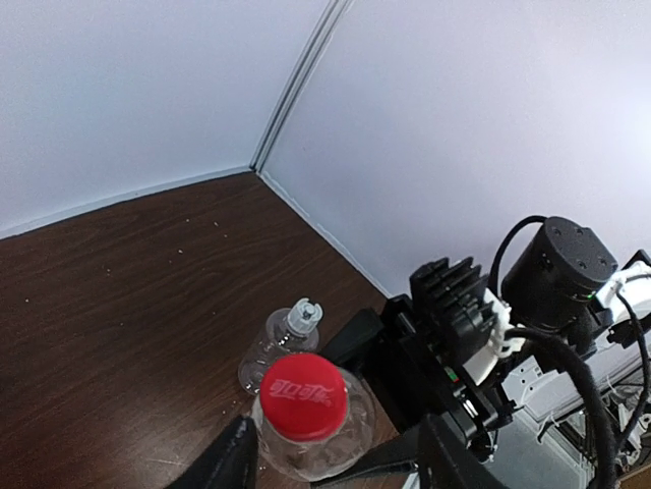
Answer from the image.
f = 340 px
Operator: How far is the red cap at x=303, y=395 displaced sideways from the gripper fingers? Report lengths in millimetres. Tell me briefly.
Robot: 11 mm to the left, more or less.
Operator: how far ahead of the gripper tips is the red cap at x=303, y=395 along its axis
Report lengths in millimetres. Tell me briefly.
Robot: About 14 mm along the axis.
